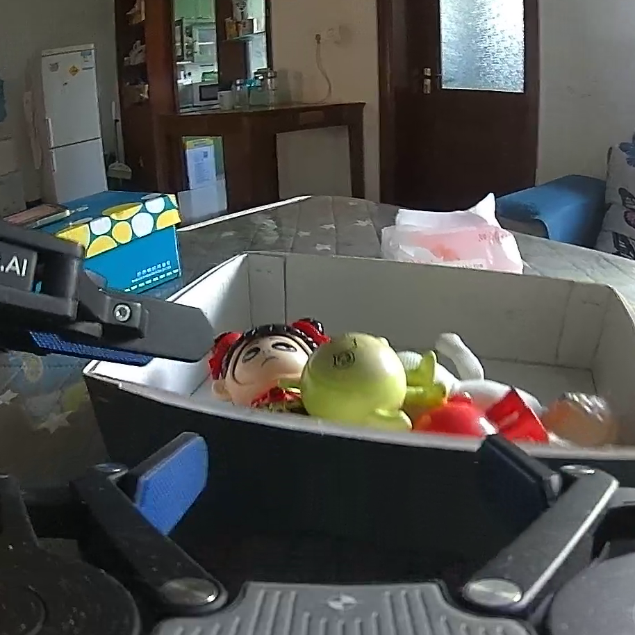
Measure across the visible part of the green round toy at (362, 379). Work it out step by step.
Physical span ≈ 4.8 cm
Edges: (301, 374), (407, 384)
Span in the image = √((407 − 301)² + (384 − 374)²) = 106 px
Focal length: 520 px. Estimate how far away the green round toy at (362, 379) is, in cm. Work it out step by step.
Depth = focal length × physical span / span in the image = 520 × 4.8 / 106 = 23.5 cm
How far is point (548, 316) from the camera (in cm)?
33.9
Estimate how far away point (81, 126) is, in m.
3.634
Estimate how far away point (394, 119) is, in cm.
249.4
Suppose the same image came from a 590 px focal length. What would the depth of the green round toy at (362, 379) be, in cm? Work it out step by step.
Depth = focal length × physical span / span in the image = 590 × 4.8 / 106 = 26.7 cm
